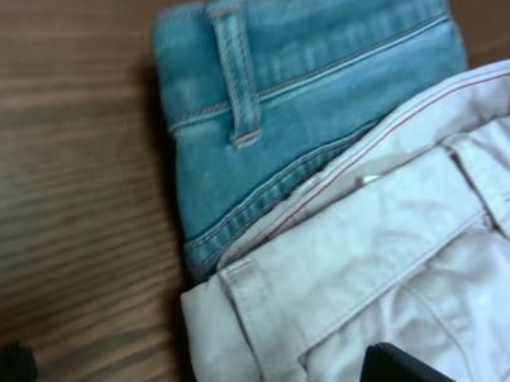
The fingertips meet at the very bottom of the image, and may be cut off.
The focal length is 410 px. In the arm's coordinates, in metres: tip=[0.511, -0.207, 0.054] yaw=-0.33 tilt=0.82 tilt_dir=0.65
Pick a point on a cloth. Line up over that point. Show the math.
Cloth: pixel (427, 252)
Where the gripper would land: (112, 343)
Offset right in the image ≈ 0.112 m
Offset up in the image ≈ 0.035 m
Image right, in the arm's axes = (cos(yaw), sin(yaw)) = (cos(-0.33), sin(-0.33)) = (0.946, -0.324)
Image up, in the arm's axes = (-sin(yaw), cos(yaw)) = (0.324, 0.946)
Move = offset right × image right + offset up × image up = 0.112 × (0.946, -0.324) + 0.035 × (0.324, 0.946) = (0.117, -0.003) m
Goal = tip + move = (0.511, -0.207) + (0.117, -0.003) = (0.628, -0.210) m
Length of the move = √(0.117² + (-0.003)²) = 0.117 m
Lined up to begin with (within 0.02 m)? 0.117 ≥ 0.02, so no
